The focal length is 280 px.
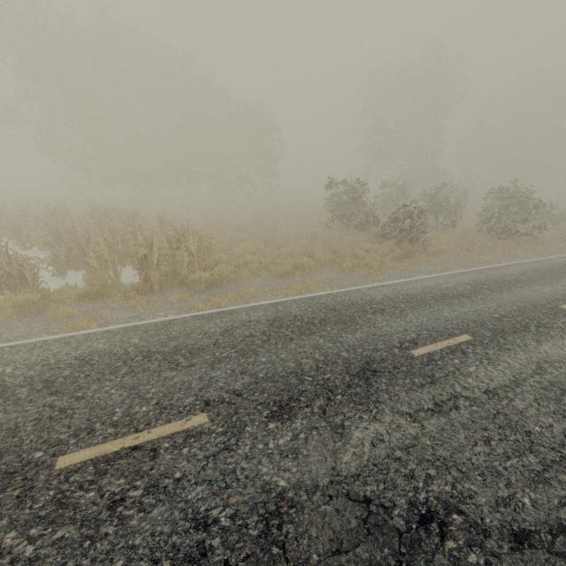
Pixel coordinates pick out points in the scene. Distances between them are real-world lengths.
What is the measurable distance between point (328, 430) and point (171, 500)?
81.2 inches

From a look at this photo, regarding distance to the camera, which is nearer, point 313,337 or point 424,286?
point 313,337

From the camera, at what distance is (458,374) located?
5.14 meters

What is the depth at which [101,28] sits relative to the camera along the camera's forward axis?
25344 mm

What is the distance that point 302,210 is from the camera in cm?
2811

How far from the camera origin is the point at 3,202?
87.5 feet

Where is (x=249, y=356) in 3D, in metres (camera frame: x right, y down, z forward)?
(-0.64, 1.43, 5.47)

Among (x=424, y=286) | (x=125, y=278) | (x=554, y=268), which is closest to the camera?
(x=424, y=286)

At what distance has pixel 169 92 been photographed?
3036 cm

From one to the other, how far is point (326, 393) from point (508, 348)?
4.33m

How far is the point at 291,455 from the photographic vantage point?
357 cm

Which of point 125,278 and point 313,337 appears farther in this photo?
point 125,278

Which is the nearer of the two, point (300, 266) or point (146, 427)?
point (146, 427)

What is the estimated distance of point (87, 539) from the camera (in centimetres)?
269

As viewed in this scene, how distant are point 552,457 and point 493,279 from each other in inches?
328

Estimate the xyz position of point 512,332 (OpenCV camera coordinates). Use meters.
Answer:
(5.39, 1.15, 6.65)

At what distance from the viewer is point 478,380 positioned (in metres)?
5.01

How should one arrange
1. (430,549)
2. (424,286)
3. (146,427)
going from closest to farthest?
1. (430,549)
2. (146,427)
3. (424,286)

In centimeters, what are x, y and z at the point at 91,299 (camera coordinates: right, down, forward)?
(-565, 48, 834)
